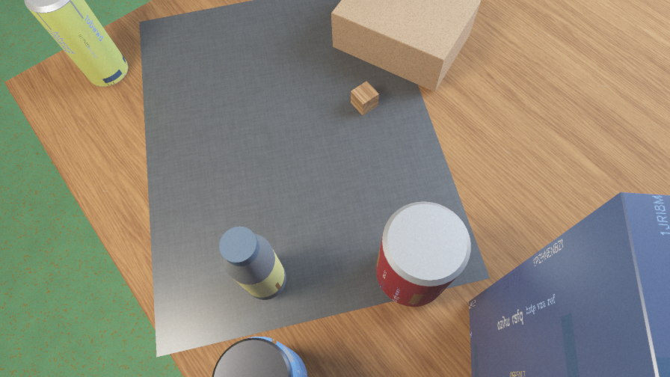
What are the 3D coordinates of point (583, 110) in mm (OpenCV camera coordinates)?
(307, -96, 544)

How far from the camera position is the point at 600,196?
0.497m

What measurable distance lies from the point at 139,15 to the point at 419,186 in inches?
18.44

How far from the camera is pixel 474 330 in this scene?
42.5 centimetres

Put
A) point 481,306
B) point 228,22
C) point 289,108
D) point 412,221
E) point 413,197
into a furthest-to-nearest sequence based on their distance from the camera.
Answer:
point 228,22, point 289,108, point 413,197, point 481,306, point 412,221

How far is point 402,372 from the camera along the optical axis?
429mm

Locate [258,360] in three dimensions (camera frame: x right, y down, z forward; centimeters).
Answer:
(-5.8, 12.9, 33.1)

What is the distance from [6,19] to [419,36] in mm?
1720

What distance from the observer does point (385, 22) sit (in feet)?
1.746

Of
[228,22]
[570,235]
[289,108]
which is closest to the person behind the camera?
[570,235]

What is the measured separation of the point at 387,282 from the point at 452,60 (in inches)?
12.25

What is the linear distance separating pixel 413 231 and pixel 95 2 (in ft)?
5.602

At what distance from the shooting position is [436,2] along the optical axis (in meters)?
0.543

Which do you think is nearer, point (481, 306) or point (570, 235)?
point (570, 235)

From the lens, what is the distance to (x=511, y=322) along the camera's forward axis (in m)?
0.325

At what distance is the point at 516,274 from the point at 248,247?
20.5 cm

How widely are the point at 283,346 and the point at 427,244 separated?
5.62 inches

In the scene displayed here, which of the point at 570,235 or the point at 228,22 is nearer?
the point at 570,235

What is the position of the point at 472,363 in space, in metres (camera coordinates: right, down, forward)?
(0.132, 0.168, 0.423)

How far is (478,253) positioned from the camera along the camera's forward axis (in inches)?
18.67

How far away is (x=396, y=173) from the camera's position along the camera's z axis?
0.516m

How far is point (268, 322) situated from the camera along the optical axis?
45.2cm

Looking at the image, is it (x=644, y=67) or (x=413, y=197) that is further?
(x=644, y=67)
